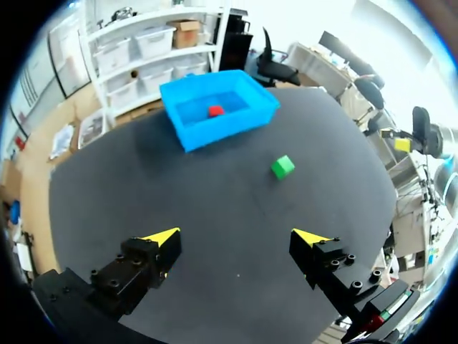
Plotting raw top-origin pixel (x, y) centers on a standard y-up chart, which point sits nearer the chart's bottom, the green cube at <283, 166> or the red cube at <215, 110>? the red cube
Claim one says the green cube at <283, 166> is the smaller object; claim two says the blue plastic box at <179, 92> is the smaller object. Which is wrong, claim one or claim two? claim two
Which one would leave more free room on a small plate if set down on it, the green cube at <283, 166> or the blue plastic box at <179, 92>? the green cube
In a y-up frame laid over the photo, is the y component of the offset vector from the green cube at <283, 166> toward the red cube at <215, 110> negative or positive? positive
